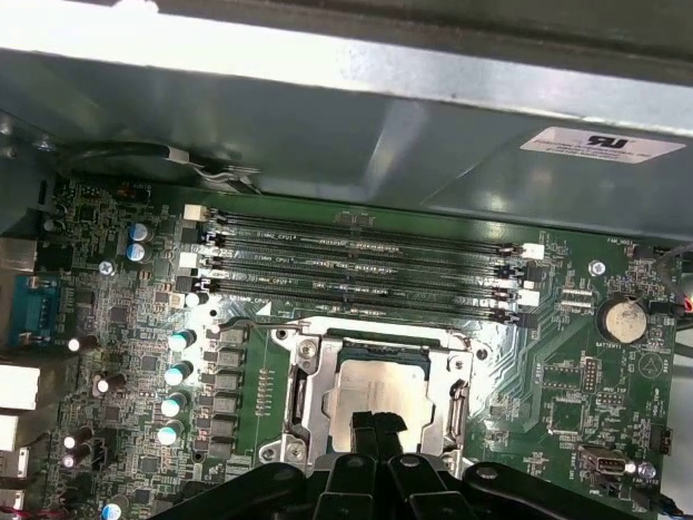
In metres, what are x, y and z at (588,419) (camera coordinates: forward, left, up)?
(0.210, -0.117, -0.077)

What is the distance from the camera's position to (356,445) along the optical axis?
0.432 feet

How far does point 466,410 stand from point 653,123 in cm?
16.9

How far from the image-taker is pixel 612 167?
4.46 inches

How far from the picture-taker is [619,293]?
0.211 meters

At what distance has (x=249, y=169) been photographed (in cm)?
18.0

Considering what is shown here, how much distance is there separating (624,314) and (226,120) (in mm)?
194

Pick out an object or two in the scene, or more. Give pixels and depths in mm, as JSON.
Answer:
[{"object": "cpu cover", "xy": [305, 396], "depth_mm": 198}]

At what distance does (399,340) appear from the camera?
0.203 meters

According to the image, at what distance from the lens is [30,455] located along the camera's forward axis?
0.602 feet

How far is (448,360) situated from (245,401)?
0.095 metres

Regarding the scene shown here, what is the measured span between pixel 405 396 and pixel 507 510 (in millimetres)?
98

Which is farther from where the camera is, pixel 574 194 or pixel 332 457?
pixel 574 194

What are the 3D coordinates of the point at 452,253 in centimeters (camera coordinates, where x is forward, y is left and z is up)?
(20.6, -4.9, 0.3)

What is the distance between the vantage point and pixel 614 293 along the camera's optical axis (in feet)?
0.692

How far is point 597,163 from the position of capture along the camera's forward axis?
0.112 metres

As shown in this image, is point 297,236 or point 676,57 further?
point 297,236

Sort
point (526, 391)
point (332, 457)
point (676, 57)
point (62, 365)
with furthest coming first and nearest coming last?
point (526, 391) → point (62, 365) → point (332, 457) → point (676, 57)
